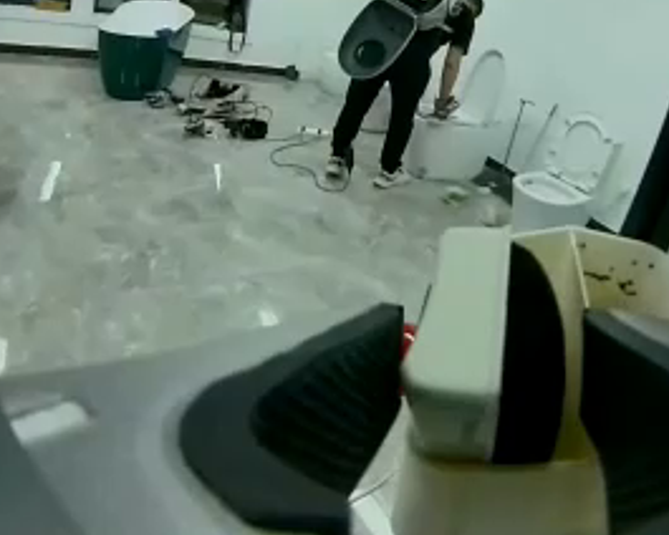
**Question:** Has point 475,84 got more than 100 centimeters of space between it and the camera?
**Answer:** Yes

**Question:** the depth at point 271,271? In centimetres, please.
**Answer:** 167 centimeters

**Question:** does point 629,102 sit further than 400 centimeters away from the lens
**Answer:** No

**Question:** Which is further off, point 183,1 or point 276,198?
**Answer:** Point 183,1

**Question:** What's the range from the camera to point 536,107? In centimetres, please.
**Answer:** 229 centimeters

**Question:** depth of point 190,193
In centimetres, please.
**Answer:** 203 centimeters

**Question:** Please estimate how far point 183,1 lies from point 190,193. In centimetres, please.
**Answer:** 308 centimeters

